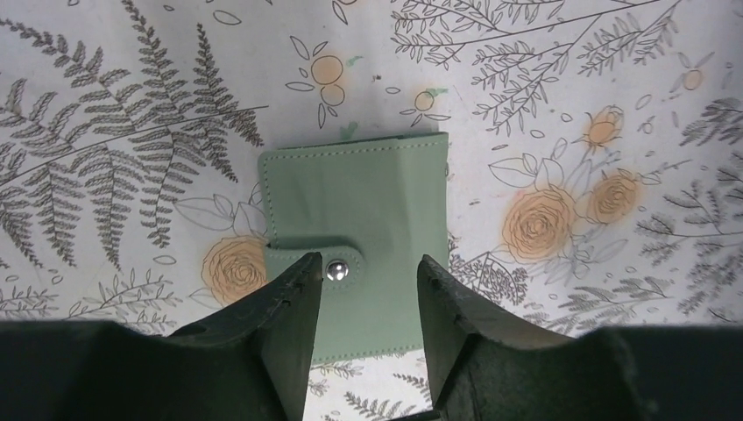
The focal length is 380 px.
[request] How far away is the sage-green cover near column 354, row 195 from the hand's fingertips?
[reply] 2.9 cm.
